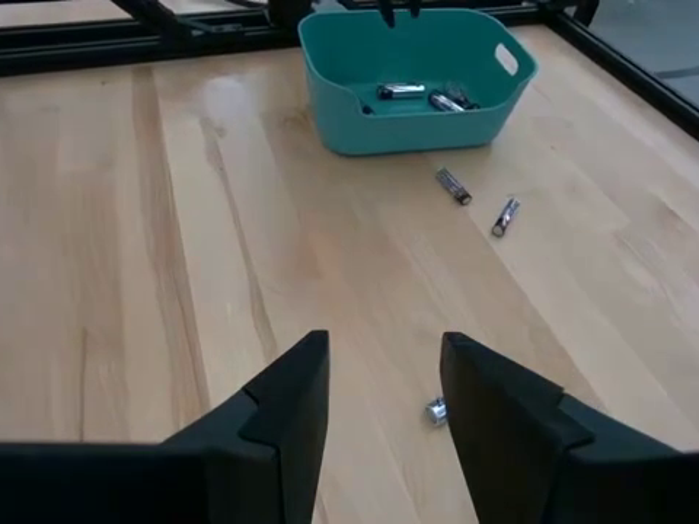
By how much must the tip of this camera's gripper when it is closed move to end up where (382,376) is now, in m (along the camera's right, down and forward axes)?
(0.011, 0.054, 0.191)

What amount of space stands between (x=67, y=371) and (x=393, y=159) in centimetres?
31.5

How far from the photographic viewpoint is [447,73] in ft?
1.721

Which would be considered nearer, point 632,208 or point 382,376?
point 382,376

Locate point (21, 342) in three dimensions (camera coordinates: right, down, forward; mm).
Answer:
(-210, 52, 296)

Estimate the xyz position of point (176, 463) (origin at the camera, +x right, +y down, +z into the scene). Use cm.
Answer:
(-1.3, 1.5, 3.4)

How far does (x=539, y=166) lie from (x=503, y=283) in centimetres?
15.9

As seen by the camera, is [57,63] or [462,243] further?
[57,63]

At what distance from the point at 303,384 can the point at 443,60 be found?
1.688 ft

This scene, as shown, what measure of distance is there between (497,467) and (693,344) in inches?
13.42

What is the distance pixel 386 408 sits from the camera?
0.287m

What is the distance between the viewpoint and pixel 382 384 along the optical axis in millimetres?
297

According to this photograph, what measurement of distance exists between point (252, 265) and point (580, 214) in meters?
0.286

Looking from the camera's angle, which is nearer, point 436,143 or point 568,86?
point 436,143

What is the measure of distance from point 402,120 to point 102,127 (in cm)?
28.3

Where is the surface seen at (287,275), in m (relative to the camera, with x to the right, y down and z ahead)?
(-0.045, 0.010, 0.347)

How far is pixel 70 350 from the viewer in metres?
0.296

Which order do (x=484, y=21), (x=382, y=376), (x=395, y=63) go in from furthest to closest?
(x=395, y=63), (x=484, y=21), (x=382, y=376)

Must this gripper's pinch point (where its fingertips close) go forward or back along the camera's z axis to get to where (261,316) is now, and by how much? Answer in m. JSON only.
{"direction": "forward", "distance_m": 0.214}

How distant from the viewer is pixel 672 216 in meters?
0.423

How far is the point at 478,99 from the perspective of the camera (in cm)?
50.7

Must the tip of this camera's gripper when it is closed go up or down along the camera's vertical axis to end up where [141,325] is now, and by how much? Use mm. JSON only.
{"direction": "down", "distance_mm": 23}

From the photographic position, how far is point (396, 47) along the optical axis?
0.501 metres

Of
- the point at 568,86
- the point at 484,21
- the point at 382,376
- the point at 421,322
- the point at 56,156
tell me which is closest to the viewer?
the point at 382,376

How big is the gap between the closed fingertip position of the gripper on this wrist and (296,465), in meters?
0.047

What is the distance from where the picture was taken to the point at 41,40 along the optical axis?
1.677 feet

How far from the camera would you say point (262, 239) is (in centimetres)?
36.9
